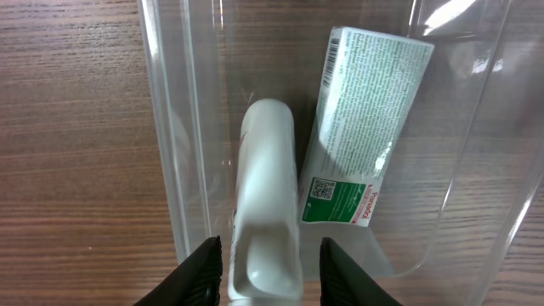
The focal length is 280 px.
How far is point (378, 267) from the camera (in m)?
0.244
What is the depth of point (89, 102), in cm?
17.8
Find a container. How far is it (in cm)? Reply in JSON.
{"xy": [236, 50], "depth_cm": 16.9}
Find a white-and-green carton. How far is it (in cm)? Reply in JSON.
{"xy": [376, 62], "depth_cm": 14.0}
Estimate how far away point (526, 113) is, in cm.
19.2
